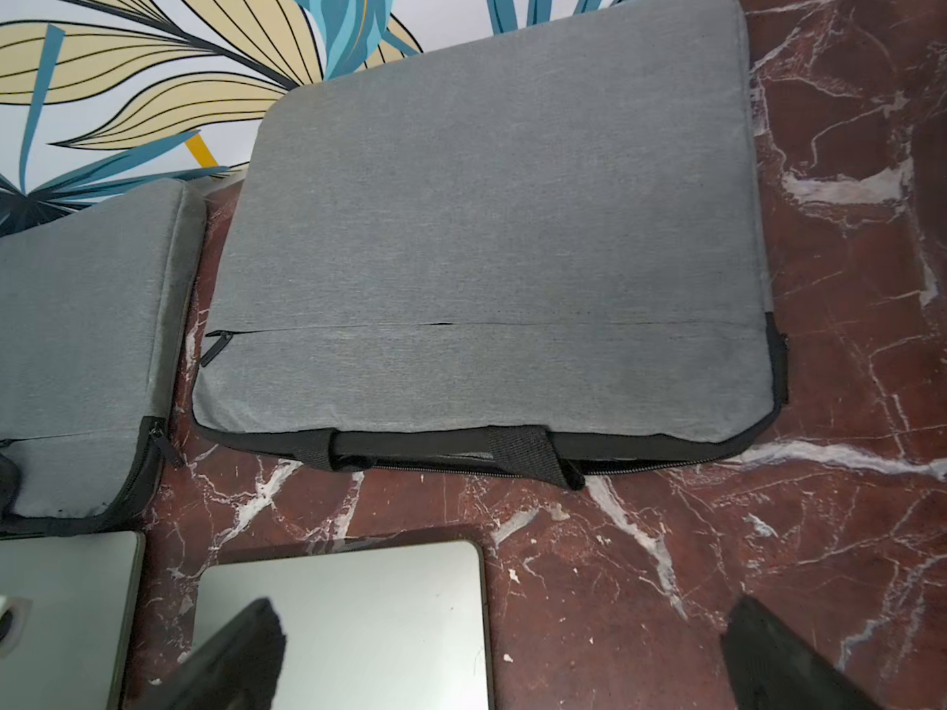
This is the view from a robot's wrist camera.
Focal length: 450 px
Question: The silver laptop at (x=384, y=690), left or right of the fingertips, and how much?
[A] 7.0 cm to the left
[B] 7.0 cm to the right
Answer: A

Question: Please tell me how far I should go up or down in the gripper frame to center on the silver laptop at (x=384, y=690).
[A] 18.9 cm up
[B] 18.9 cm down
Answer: B

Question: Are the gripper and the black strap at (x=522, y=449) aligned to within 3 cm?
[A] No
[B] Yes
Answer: A

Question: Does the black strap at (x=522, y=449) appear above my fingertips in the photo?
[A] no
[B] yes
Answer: B

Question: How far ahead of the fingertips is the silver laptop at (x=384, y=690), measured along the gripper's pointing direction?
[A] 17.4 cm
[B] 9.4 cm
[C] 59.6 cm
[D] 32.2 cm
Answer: B

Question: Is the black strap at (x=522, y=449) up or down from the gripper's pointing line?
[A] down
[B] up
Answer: A

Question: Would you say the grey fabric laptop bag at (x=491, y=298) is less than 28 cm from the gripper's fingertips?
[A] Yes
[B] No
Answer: A

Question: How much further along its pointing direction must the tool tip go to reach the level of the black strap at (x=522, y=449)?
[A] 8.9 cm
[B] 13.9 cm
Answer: B

